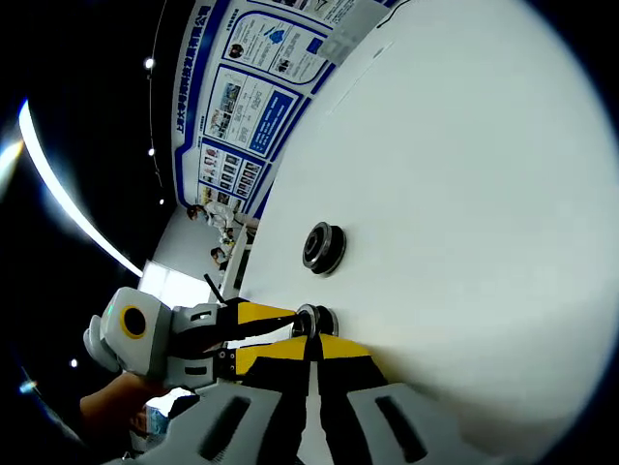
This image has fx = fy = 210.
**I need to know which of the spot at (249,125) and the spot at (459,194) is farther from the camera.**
The spot at (249,125)

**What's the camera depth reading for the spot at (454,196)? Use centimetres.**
8.4 centimetres

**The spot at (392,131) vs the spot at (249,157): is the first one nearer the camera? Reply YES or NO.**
YES

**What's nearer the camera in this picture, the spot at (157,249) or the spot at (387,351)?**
The spot at (387,351)

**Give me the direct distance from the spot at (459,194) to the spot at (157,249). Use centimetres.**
483.8 centimetres

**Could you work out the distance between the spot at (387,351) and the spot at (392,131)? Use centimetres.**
17.2 centimetres

